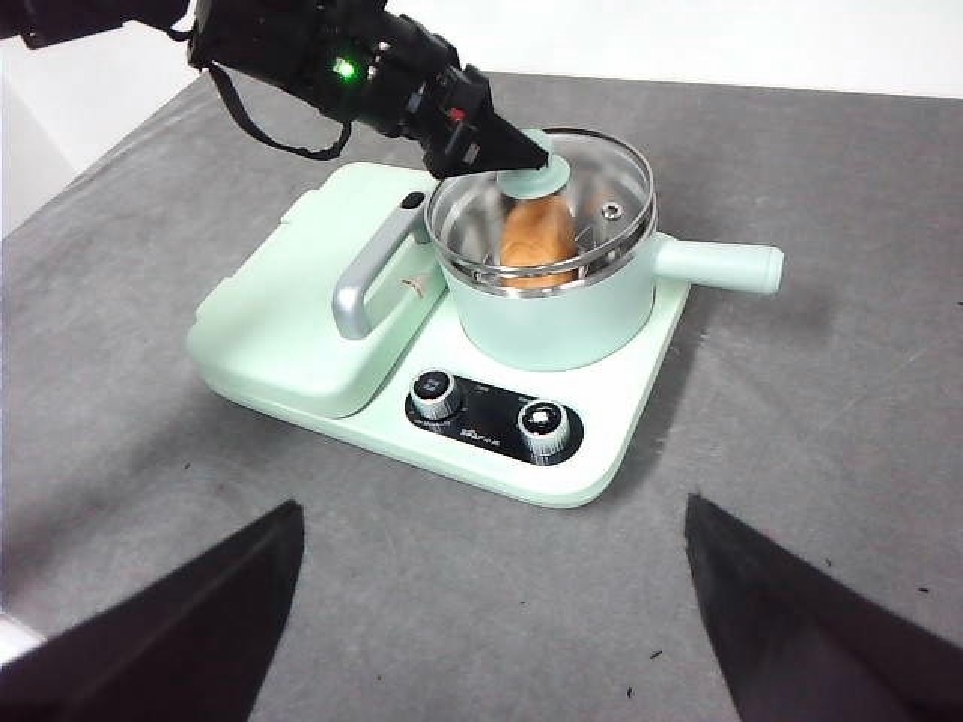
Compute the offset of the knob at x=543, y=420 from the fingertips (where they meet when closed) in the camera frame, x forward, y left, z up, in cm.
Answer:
(32.3, -3.2, -1.1)
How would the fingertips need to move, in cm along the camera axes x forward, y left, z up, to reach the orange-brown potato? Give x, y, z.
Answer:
(34.0, -3.0, 12.0)
